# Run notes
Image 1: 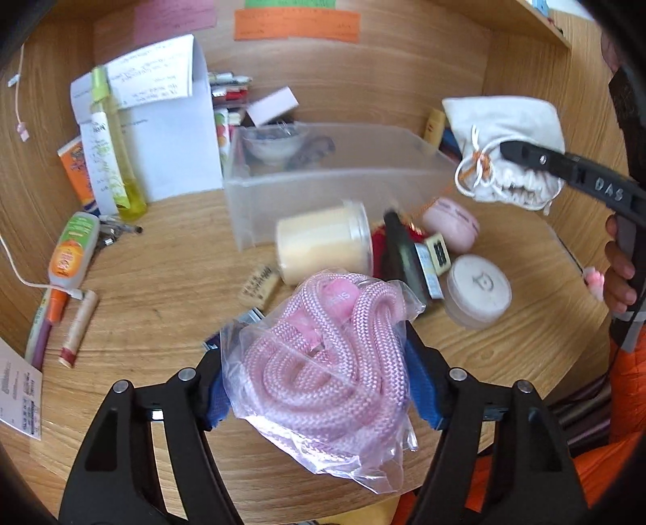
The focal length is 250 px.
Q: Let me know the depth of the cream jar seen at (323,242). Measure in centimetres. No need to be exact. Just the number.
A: 17
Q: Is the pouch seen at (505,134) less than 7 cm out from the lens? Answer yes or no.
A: No.
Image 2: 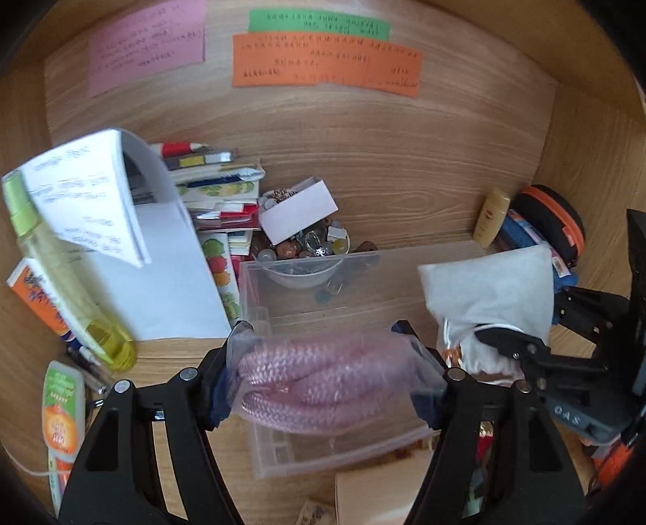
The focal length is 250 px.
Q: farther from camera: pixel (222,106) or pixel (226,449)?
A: pixel (222,106)
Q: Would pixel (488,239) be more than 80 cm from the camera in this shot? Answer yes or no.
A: No.
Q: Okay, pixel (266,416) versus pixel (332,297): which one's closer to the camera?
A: pixel (266,416)
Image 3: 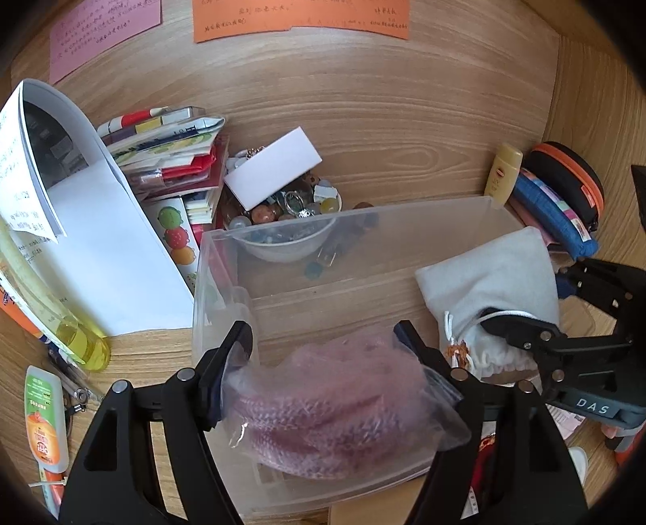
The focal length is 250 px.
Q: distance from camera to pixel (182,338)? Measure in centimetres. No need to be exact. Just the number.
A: 18
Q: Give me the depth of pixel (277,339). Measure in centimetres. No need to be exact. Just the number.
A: 19
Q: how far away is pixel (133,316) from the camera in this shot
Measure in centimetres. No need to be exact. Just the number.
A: 17
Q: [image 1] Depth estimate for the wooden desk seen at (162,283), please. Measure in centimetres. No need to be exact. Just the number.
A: 20
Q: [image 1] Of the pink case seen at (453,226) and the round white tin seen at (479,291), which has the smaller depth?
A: round white tin
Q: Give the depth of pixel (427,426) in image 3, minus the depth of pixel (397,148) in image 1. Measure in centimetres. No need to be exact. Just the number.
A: -29
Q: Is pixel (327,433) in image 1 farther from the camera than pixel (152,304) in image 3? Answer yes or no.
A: No.
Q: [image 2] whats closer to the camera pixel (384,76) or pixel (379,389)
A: pixel (379,389)
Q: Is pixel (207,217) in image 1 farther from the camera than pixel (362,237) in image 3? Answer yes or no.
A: Yes.
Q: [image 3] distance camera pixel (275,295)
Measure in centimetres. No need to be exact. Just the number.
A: 21
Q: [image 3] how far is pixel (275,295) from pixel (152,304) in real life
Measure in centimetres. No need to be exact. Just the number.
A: 11
